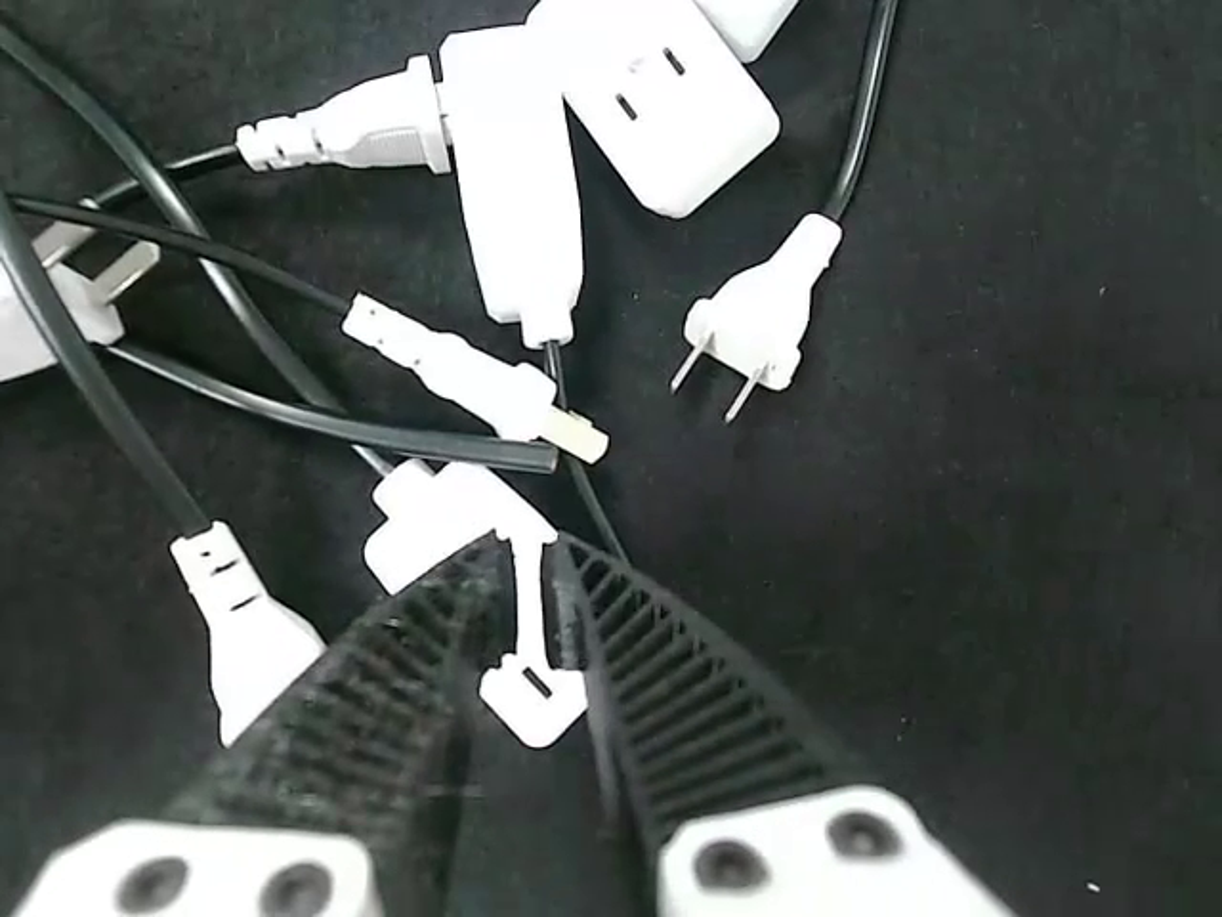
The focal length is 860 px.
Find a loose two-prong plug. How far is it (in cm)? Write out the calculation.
Pixel: (764, 331)
Opposite edges: (711, 296), (807, 328)
Apparent size = sqrt((807 - 711)**2 + (328 - 296)**2) = 101 px
Physical size ~ 2.0 cm
Distance = focal length * physical size / apparent size = 860 * 2.0 / 101 = 17.0 cm
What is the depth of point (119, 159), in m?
0.175
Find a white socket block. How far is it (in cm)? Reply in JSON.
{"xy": [659, 86], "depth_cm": 16.8}
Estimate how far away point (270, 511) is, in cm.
17.1
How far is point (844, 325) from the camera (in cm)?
19.0
